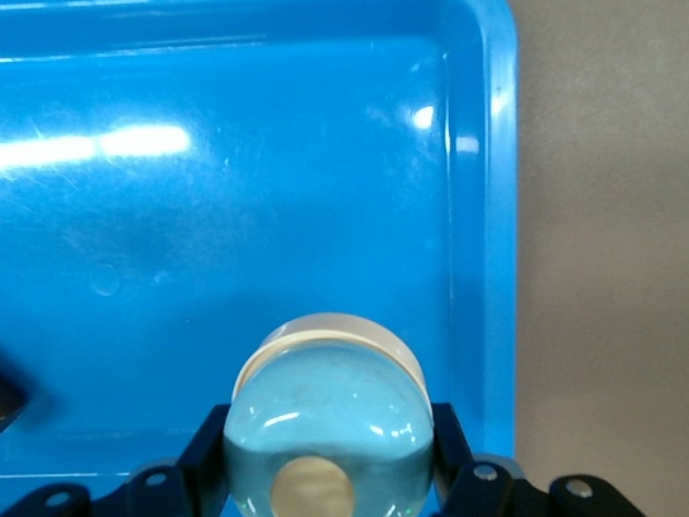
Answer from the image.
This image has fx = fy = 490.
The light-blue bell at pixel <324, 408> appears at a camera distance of 119 millimetres.
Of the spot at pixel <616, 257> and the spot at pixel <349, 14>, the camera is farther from the spot at pixel <616, 257>.
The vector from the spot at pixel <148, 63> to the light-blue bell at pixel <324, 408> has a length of 188 millimetres.
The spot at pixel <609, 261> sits 234 millimetres from the camera.
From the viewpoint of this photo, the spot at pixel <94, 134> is 235 millimetres away.
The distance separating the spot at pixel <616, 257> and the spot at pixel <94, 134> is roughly 259 millimetres.
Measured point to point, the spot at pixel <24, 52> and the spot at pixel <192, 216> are 105 millimetres apart.
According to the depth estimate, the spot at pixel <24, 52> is 226 millimetres from the camera.
